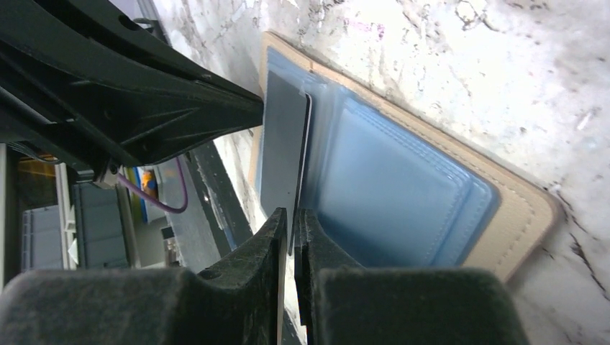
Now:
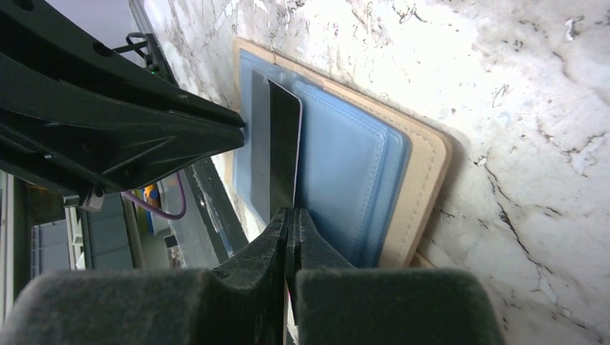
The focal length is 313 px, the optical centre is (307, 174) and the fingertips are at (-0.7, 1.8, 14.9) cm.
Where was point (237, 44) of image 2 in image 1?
[265, 40]
